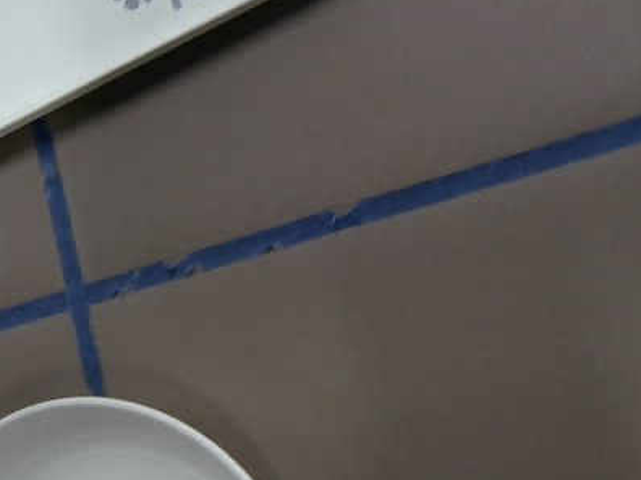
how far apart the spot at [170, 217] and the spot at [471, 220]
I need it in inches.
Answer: about 5.2 in
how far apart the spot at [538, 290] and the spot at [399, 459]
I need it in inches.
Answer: about 3.4 in
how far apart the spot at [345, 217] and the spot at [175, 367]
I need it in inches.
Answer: about 4.0 in
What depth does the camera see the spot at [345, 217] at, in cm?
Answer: about 31.0 cm
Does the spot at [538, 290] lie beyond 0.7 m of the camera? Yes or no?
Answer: no
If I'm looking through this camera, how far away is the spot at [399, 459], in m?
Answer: about 0.300 m
